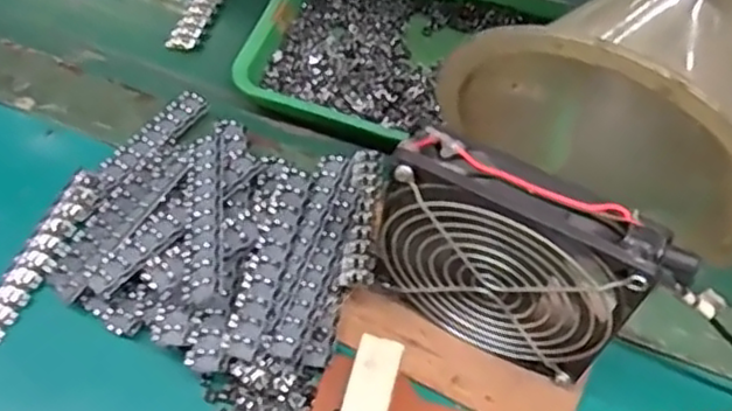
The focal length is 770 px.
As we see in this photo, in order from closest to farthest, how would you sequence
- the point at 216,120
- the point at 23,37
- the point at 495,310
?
the point at 495,310
the point at 216,120
the point at 23,37

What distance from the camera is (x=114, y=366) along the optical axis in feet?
1.272

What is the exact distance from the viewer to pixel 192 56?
0.532 m

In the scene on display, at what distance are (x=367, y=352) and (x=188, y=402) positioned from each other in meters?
0.093

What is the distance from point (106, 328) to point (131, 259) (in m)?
0.037

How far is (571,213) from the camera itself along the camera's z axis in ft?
1.040

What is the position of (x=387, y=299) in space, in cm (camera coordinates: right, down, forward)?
(1.1, 5.1, 41.8)

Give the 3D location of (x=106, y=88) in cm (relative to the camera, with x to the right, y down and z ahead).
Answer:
(-16.6, -7.5, 49.8)

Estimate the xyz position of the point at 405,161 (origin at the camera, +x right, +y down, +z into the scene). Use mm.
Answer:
(17, -19, 328)

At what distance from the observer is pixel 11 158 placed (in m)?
0.450

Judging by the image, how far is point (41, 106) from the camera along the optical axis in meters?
0.477

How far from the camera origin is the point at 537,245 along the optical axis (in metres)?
0.328

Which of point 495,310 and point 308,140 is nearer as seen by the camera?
point 495,310

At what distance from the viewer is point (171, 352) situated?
0.388 meters

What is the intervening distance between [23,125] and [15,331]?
134 millimetres

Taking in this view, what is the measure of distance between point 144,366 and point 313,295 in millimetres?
91

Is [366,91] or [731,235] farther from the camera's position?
[366,91]

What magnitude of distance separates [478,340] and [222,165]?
167 millimetres

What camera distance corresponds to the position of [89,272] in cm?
39.9

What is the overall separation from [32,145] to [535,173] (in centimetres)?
29.6

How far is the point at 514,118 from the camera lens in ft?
1.477

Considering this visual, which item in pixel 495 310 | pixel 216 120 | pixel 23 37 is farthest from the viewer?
pixel 23 37

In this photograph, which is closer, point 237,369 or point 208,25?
point 237,369
